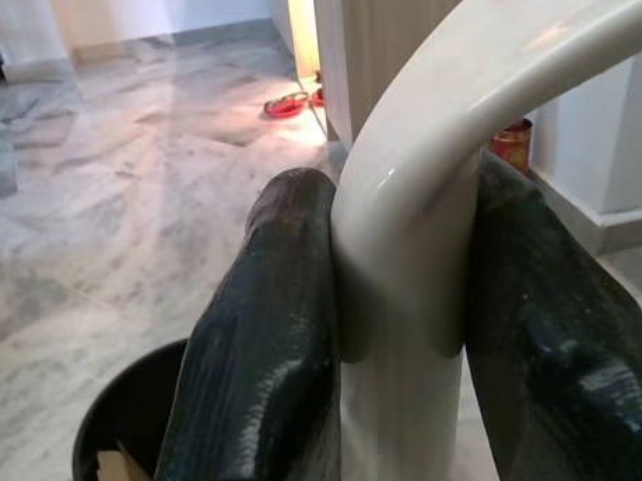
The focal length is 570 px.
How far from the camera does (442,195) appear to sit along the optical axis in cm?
6.5

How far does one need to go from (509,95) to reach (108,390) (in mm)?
767

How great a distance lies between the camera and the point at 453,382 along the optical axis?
0.095 meters

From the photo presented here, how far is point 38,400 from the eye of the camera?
106.5 cm

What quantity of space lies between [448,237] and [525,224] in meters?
0.010

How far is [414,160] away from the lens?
2.44 inches

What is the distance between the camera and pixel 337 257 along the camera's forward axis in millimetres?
75

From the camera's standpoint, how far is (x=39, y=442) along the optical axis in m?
0.994

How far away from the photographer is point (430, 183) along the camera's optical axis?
63 mm

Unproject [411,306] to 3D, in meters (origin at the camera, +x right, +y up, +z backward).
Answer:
(0.012, -0.009, -0.076)

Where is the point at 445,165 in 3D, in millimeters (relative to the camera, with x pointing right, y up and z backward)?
(14, 8, -61)

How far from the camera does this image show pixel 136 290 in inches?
51.09

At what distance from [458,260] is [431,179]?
15 millimetres

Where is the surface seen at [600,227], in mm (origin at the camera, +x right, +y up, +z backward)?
(594, 29, -1177)

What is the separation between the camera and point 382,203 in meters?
0.066

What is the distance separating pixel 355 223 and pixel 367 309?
0.014 meters
